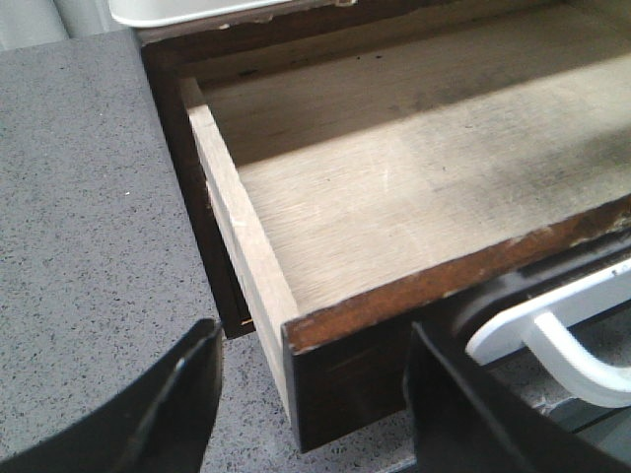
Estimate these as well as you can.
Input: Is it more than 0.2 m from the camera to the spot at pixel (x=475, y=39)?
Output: yep
